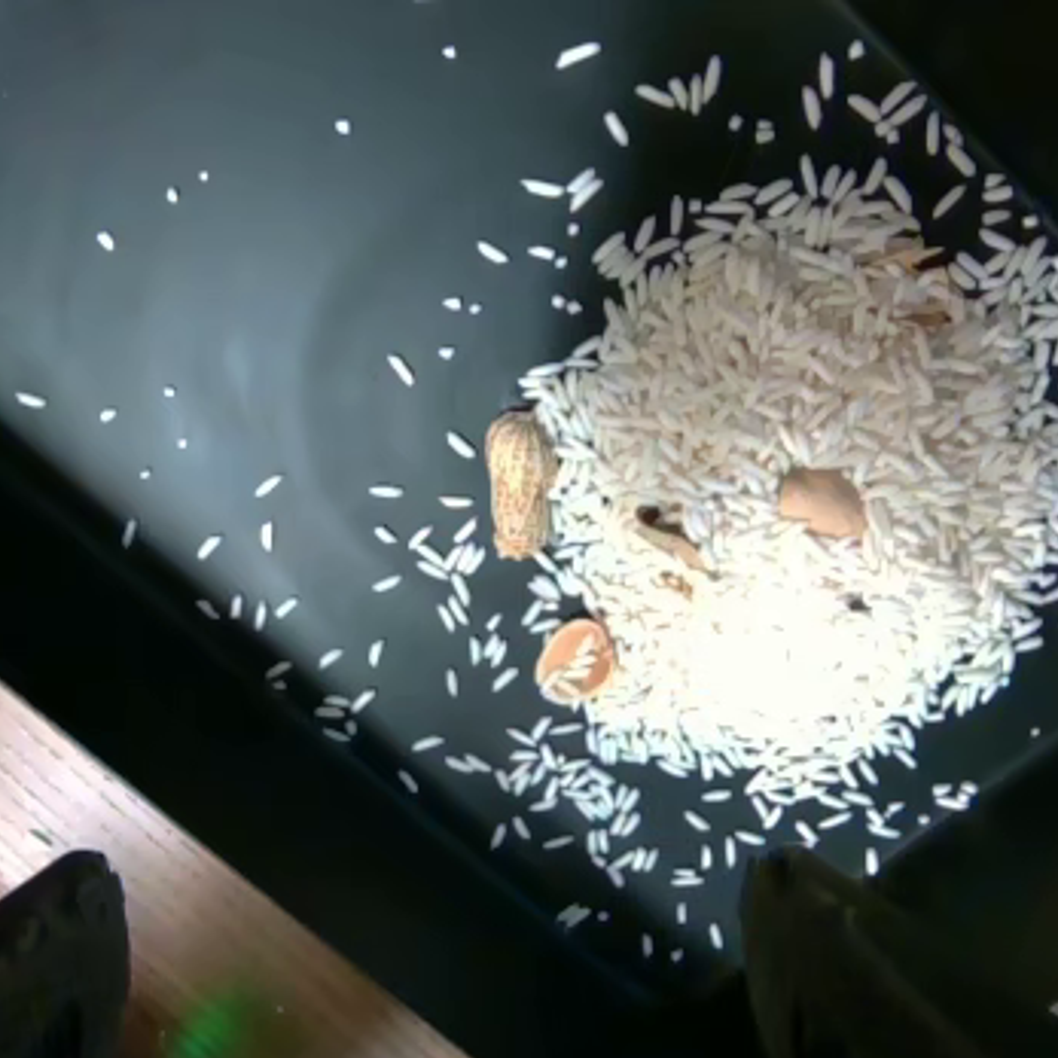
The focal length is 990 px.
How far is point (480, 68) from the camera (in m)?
0.168
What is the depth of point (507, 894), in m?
0.223
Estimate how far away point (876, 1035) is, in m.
0.064
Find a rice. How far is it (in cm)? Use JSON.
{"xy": [739, 382], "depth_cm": 17.3}
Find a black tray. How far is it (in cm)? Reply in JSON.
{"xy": [56, 245], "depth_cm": 18.8}
